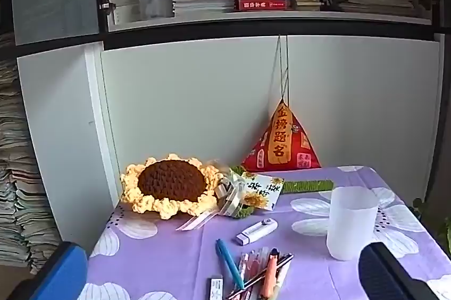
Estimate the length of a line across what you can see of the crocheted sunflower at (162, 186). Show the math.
Real span ≈ 18.3 cm
Endpoints: (123, 188), (218, 184)
Span in the image = √((218 - 123)² + (188 - 184)²) = 95 px
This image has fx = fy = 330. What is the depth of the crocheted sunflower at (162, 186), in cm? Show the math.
Distance = focal length · real span / span in the image = 330 · 18.3 / 95 = 63.6 cm
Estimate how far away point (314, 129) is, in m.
0.94
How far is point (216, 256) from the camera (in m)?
0.49
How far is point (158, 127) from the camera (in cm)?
92.1
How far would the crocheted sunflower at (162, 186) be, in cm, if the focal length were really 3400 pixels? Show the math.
Distance = focal length · real span / span in the image = 3400 · 18.3 / 95 = 654.9 cm
